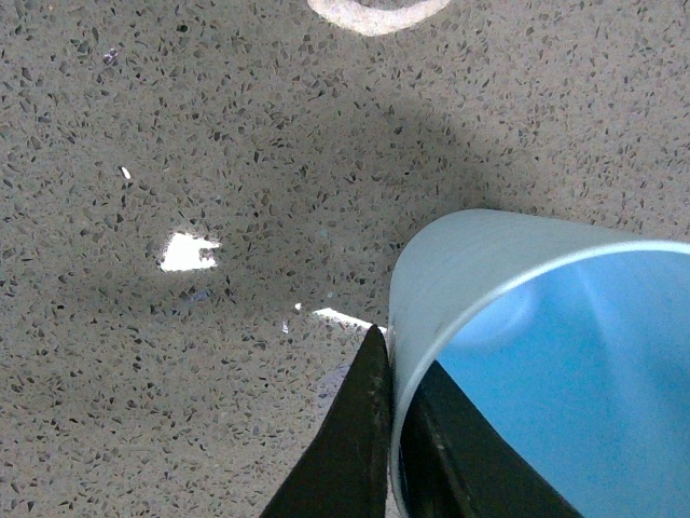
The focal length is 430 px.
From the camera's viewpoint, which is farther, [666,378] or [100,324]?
[100,324]

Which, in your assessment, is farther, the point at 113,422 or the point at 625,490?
the point at 113,422

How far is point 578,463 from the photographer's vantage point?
0.378 feet

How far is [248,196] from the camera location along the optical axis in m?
0.138

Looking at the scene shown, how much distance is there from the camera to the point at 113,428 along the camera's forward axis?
0.479 feet

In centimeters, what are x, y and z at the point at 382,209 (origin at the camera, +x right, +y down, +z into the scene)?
(1.3, -1.9, 14.8)

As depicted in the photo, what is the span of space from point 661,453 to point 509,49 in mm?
128

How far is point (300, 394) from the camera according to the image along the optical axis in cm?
15.7

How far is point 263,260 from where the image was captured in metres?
0.143

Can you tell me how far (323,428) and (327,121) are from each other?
10.0 centimetres

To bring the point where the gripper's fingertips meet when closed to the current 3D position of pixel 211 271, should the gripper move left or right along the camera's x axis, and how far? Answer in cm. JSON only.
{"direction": "left", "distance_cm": 5.4}

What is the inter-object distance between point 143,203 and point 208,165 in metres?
0.023

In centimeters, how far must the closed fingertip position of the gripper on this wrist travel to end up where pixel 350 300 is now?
5.2

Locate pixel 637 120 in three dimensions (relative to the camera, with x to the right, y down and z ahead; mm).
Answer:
(112, -55, 162)

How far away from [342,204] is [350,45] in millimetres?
50

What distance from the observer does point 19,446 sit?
14.1 centimetres

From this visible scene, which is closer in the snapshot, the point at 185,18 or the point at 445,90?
the point at 185,18

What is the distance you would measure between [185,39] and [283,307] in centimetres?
8.7

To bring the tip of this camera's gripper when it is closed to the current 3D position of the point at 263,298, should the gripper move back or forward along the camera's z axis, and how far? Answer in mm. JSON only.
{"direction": "forward", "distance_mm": 44}

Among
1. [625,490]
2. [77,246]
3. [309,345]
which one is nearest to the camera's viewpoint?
[625,490]

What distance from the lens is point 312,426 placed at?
16.1 cm

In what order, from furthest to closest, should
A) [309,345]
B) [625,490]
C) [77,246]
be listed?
1. [309,345]
2. [77,246]
3. [625,490]

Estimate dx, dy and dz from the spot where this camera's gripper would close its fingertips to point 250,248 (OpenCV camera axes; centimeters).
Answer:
(-4.1, -2.4, 4.0)

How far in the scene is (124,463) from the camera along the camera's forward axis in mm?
150

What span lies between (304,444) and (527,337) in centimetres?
9.2

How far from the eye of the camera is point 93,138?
0.125 metres

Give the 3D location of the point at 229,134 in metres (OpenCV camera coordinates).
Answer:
(-0.036, -0.040, 0.133)
